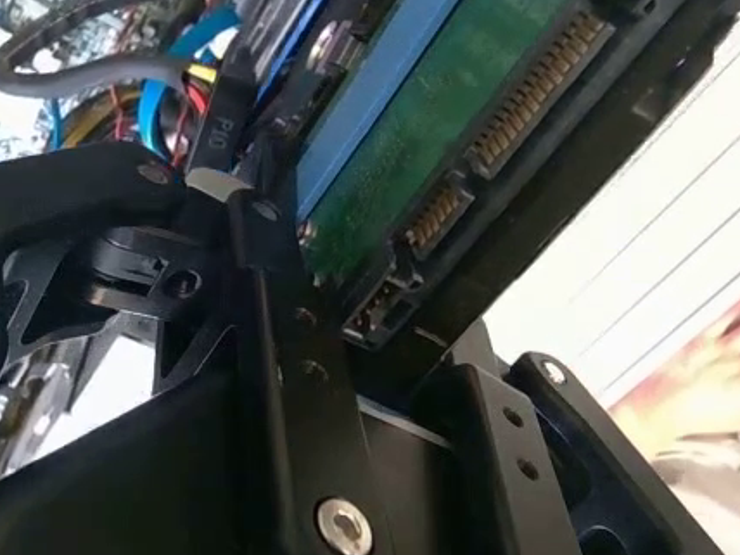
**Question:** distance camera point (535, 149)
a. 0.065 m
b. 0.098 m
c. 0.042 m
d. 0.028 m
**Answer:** b. 0.098 m

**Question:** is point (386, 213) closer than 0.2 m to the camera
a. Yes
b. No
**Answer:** a. Yes

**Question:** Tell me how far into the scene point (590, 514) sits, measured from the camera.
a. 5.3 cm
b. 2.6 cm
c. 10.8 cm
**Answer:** c. 10.8 cm

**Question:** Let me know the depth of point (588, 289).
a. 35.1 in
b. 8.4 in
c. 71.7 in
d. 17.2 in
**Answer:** d. 17.2 in

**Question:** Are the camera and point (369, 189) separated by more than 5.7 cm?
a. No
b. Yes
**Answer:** b. Yes

